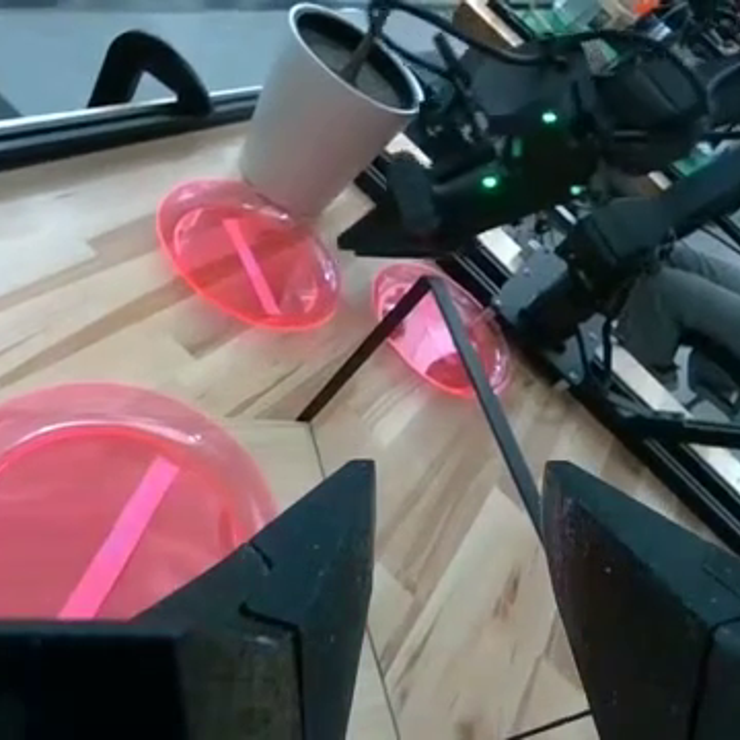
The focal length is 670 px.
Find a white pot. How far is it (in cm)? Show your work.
Position in the image: (323, 126)
Opposite edges: (267, 78), (371, 159)
Size in pixels = √((371 − 267)² + (159 − 78)²) = 132 px
True size ≈ 10.6 cm
Depth = focal length × true size ÷ size in pixels = 670 × 10.6 ÷ 132 = 53.8 cm
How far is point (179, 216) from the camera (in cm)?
52.8
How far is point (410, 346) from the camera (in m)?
0.601
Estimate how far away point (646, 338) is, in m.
2.161
